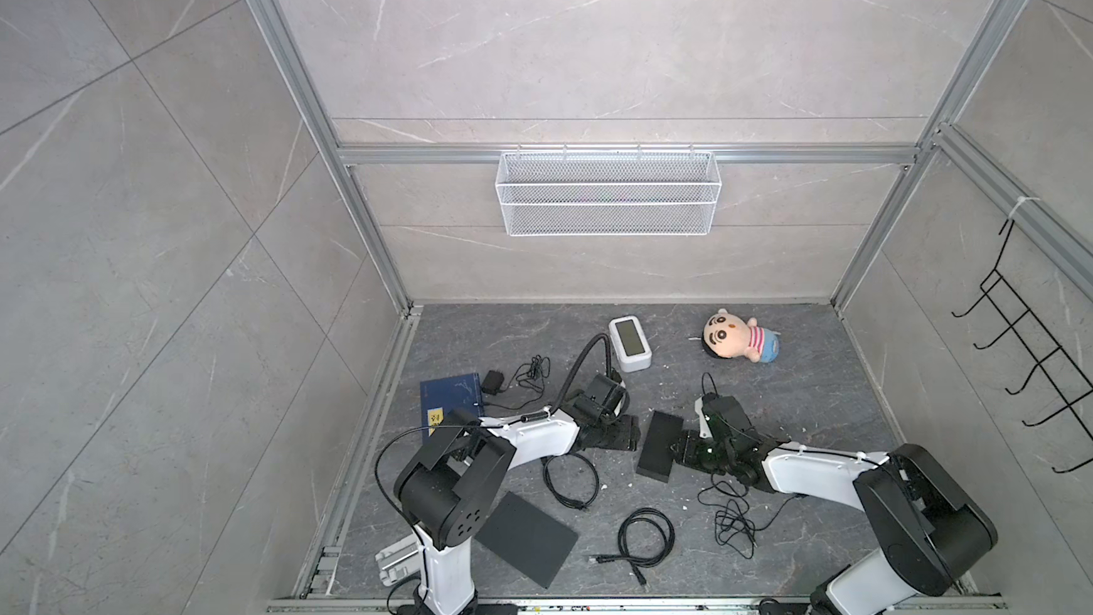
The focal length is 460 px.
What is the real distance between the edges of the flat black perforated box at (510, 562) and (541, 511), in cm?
9.9
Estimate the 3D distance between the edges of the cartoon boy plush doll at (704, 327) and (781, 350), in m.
0.181
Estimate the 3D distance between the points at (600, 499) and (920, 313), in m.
0.787
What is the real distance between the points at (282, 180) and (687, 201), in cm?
74.3
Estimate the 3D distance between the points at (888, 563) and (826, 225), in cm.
82.0
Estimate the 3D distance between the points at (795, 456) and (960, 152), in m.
0.676
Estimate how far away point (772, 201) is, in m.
1.041
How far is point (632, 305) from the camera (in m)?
1.230
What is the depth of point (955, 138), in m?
0.855
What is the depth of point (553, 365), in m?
1.102
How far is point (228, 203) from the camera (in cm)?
69.4
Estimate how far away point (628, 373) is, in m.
1.080
